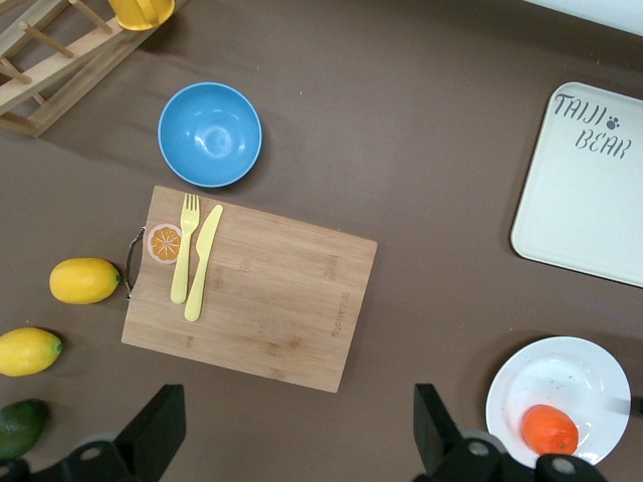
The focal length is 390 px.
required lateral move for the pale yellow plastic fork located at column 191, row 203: Left
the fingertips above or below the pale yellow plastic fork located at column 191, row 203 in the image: Below
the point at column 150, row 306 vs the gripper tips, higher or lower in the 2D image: Higher
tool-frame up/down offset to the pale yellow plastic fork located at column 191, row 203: 87 mm up
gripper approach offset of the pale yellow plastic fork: 392 mm
